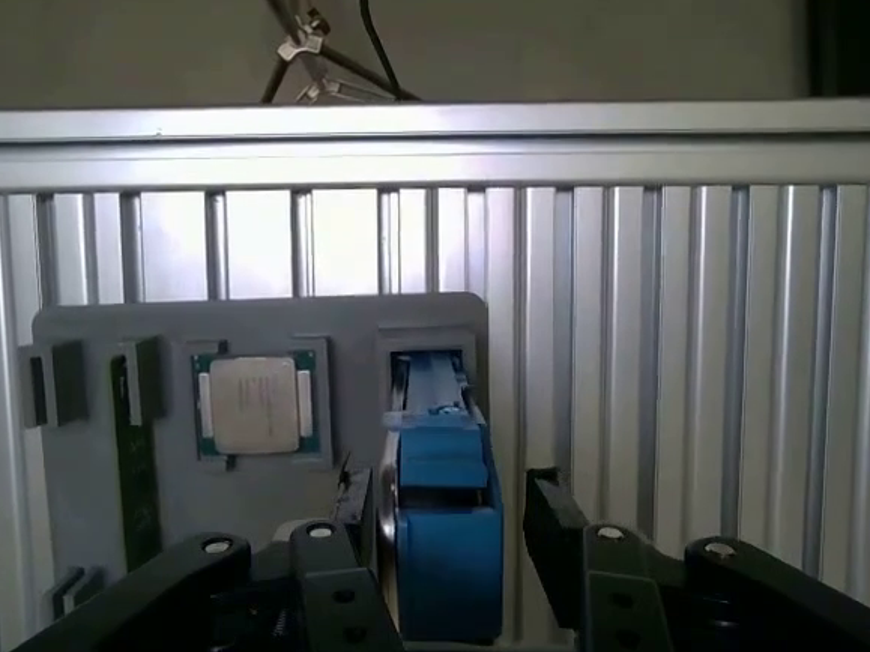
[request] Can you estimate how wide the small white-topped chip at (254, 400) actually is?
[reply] 38mm.
